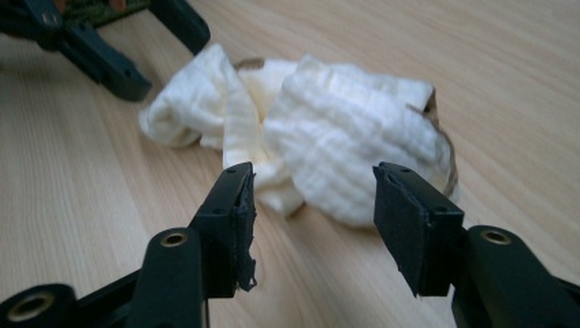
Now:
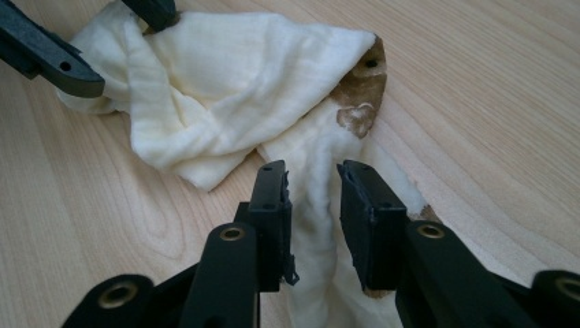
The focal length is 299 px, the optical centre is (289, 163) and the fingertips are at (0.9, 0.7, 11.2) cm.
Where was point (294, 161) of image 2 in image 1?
[363, 192]
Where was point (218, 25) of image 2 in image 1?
[301, 71]
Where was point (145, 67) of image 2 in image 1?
[241, 106]
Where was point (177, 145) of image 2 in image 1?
[265, 174]
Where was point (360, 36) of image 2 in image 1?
[423, 85]
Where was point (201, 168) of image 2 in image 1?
[283, 195]
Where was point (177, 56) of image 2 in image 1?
[264, 97]
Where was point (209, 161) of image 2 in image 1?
[291, 189]
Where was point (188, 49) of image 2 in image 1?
[275, 92]
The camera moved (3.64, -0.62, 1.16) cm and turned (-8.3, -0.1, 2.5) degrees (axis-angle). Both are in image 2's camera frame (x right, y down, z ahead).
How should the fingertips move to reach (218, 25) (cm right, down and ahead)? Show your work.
Match in image 1: (301, 71)
Lens distortion: small
Corrected for the turn = (301, 71) rotated by (8.3, 0.1, -2.5) degrees = (297, 21)
Parallax in x = 297 − 218 = 79 px
Pixels from centre = 297 − 289 = 8 px
Depth = (focal length × move right − pixels from centre × move ahead) / parallax = (299 × 3.64 − 8 × 1.16) / 79 = (1088.36 − 9.28) / 79 = 1079.08 / 79 = 13.7 cm
Right of the camera = (x − centre x) × depth / focal length = (218 − 289) × 13.7 / 299 = -3.3 cm
Down from the camera = (y − centre y) × depth / focal length = (25 − 163) × 13.7 / 299 = -6.3 cm
Offset = (right, down, depth) − fingertips = (-3.3, -6.3, 13.7) − (0.9, 0.7, 11.2) = (-4.2, -7.0, 2.5) cm
Between the fingers? no
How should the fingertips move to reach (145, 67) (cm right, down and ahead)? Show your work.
Match in image 1: (241, 106)
Lens distortion: small
Corrected for the turn = (241, 106) rotated by (8.3, 0.1, -2.5) degrees = (236, 62)
Parallax in x = 236 − 145 = 91 px
Pixels from centre = 236 − 289 = -53 px
Depth = (focal length × move right − pixels from centre × move ahead) / parallax = (299 × 3.64 − (-53) × 1.16) / 91 = (1088.36 − (-61.48)) / 91 = 1149.84 / 91 = 12.6 cm
Right of the camera = (x − centre x) × depth / focal length = (145 − 289) × 12.6 / 299 = -6.1 cm
Down from the camera = (y − centre y) × depth / focal length = (67 − 163) × 12.6 / 299 = -4.0 cm
Offset = (right, down, depth) − fingertips = (-6.1, -4.0, 12.6) − (0.9, 0.7, 11.2) = (-7.0, -4.7, 1.4) cm
Between the fingers? no
